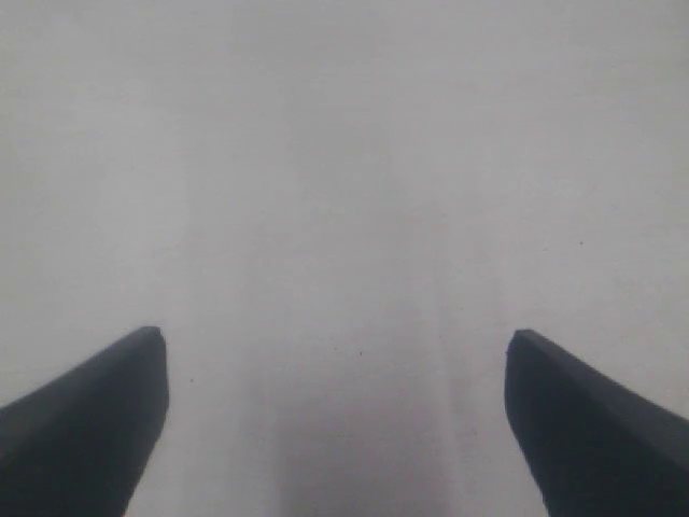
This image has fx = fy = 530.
The distance between the camera and point (113, 95) comes out to 11 in.
Looking at point (433, 334) and point (68, 380), the camera sits closer to point (68, 380).
The estimated depth of point (634, 197) from the camera is 10 in.
The camera is separated from point (371, 436) by 9 in.
Point (659, 316) sits 10 in from the camera.
